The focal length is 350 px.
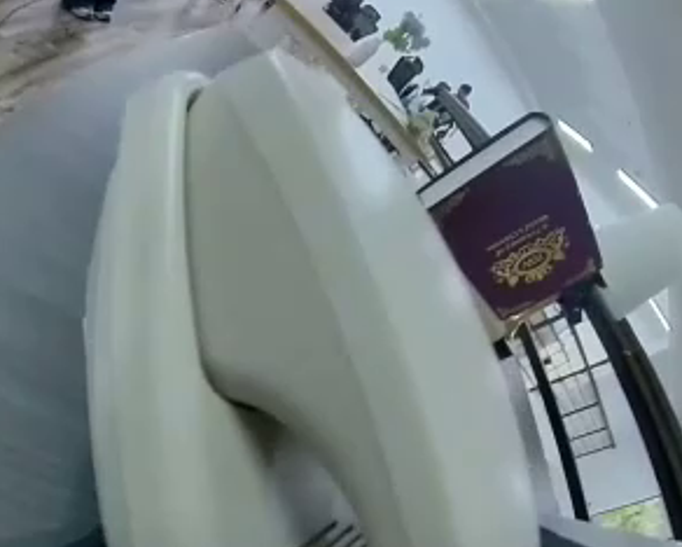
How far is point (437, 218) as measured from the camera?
0.377m

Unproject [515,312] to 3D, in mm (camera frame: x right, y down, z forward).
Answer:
(244, 47, 473)

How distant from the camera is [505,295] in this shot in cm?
45.4

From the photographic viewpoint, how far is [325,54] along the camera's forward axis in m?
1.141

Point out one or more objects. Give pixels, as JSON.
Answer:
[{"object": "telephone handset", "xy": [290, 459]}]

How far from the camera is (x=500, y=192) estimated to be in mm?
359

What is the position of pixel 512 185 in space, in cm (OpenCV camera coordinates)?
(17.5, -9.4, 35.4)

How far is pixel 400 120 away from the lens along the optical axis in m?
1.357

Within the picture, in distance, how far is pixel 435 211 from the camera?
0.372 m

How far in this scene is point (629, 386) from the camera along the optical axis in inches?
24.59

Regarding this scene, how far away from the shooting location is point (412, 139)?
138.4cm
